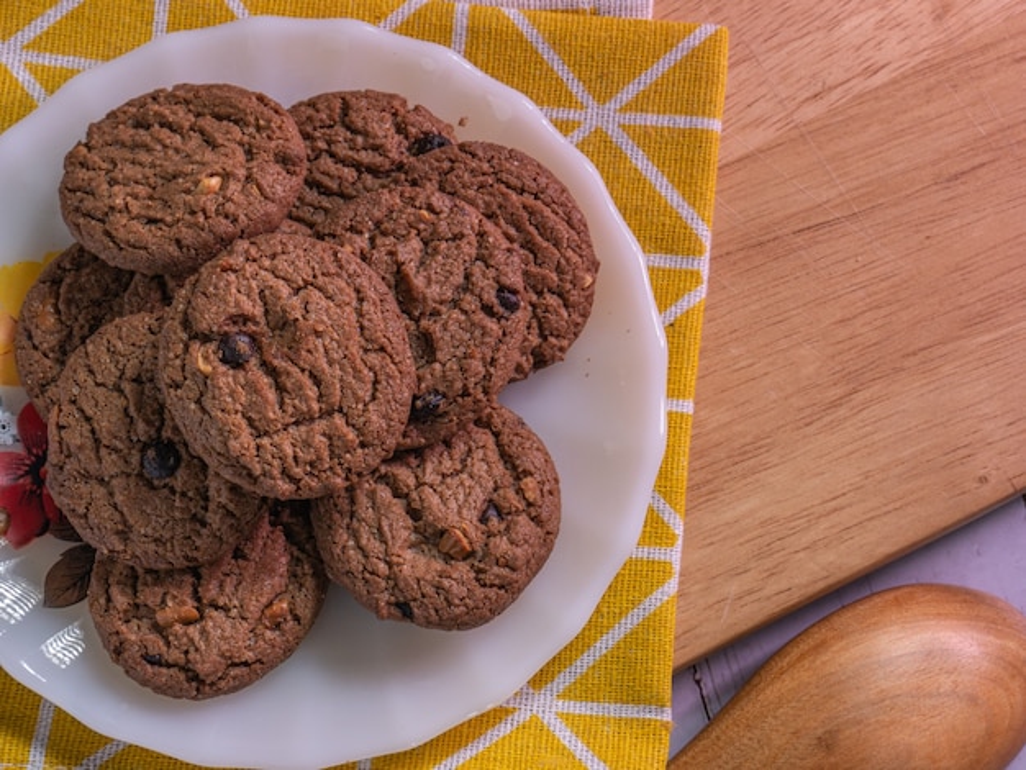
1. Range to the cookie with chocolate chip at pixel (287,364)? No need to be exact.
about 14 inches
2. Measured side to side, is the cookie with chocolate chip at pixel (287,364) larger than 3.6 inches?
nope
3. Before I do anything, I need to know how wide the stack of chocolate cookie is. No need to be exact.
about 6 inches
4. Could you estimate how far the stack of chocolate cookie is from the camera? No need to be exact.
about 14 inches
